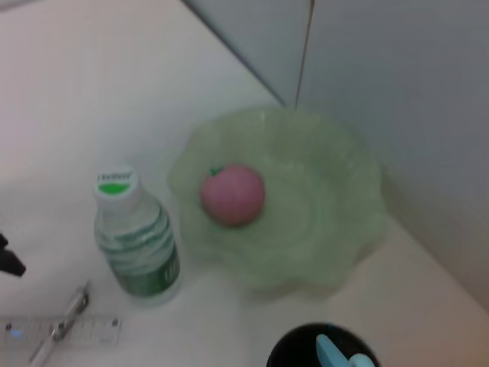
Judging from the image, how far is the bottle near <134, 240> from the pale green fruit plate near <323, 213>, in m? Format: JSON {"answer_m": 0.226}
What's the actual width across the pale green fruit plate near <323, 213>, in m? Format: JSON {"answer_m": 0.200}
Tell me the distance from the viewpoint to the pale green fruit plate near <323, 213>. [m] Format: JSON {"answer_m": 0.501}
